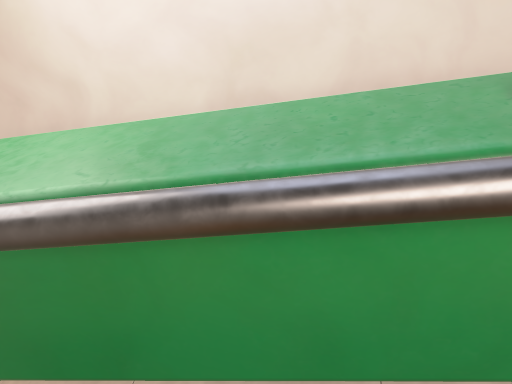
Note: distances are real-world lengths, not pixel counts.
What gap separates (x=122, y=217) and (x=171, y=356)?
0.498m

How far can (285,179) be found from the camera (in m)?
0.828

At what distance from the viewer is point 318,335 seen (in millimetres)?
1078

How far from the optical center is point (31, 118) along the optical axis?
2.314 m

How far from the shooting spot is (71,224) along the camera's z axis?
2.923 ft

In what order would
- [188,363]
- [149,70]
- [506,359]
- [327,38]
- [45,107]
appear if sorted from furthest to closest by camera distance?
1. [45,107]
2. [149,70]
3. [327,38]
4. [188,363]
5. [506,359]

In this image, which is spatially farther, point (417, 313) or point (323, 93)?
point (323, 93)

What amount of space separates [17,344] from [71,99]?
131.2cm

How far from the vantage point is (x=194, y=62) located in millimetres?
2046

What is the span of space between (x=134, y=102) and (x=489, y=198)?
1.785 metres

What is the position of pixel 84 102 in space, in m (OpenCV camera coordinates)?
(-0.821, -0.429, 2.225)

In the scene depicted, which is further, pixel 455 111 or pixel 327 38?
pixel 327 38

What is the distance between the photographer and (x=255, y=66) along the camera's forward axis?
2.016 metres

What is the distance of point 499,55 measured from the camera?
1.850 m

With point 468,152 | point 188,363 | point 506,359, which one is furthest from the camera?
point 188,363

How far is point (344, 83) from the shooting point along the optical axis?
1.997 metres

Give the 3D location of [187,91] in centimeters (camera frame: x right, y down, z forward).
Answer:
(-31.3, -45.9, 212.0)

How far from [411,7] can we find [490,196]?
1.320 meters

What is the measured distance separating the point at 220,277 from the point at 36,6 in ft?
5.435

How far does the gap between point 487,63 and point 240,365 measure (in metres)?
1.532

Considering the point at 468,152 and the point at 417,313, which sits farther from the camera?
the point at 417,313

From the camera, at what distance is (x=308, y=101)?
1.190 metres

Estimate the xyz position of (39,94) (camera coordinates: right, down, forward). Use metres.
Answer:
(-1.043, -0.470, 2.239)
